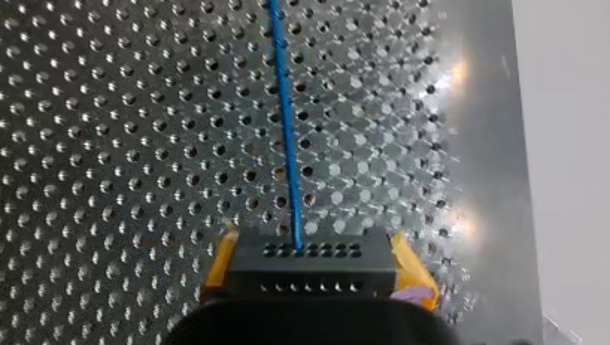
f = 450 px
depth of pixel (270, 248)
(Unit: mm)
Approximately 111 millimeters

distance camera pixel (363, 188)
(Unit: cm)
Approximately 31 centimeters

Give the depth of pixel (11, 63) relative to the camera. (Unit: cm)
Approximately 32 centimeters

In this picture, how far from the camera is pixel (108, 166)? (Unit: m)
Approximately 0.31 meters

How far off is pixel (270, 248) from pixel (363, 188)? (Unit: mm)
Approximately 207 millimeters

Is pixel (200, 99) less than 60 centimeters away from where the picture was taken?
Yes

